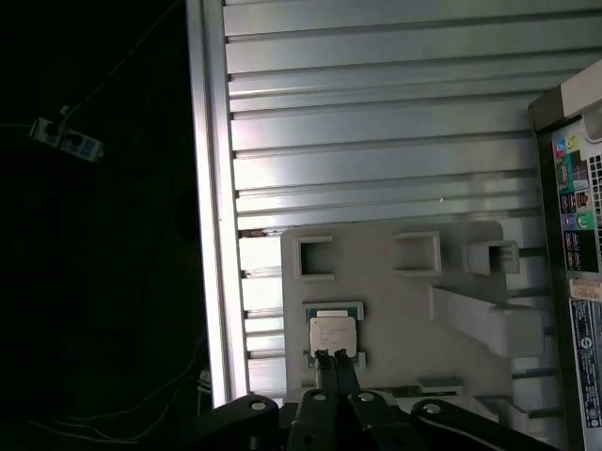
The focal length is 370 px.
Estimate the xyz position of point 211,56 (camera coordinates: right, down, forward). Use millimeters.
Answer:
(-90, -180, 378)

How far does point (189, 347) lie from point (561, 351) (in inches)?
41.32

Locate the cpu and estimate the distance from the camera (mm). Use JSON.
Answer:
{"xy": [334, 331], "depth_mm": 345}

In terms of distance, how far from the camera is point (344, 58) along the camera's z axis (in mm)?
375

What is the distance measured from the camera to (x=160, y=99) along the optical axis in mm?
1192

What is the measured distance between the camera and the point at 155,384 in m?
1.18

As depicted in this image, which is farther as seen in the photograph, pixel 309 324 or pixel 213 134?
pixel 213 134

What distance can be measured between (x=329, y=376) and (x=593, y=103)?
0.31m

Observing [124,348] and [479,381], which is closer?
[479,381]

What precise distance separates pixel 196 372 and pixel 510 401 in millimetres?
1013

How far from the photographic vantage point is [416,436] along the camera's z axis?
0.09 meters

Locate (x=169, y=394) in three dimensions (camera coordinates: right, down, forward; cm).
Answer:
(-41.0, 51.3, 117.3)

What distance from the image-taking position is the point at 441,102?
372 mm

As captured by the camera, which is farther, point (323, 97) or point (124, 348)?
point (124, 348)

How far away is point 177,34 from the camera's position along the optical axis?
1198mm

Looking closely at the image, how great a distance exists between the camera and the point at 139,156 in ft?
3.90

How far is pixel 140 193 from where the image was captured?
1.19 m

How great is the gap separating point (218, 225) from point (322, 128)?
5.62 inches
